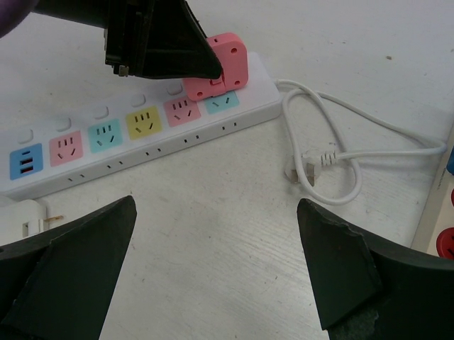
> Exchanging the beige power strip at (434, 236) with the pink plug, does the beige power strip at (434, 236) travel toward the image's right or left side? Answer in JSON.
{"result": "left"}
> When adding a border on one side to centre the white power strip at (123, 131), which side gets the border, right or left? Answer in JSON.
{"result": "left"}
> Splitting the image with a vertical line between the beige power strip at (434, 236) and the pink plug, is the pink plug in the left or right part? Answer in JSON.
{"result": "left"}
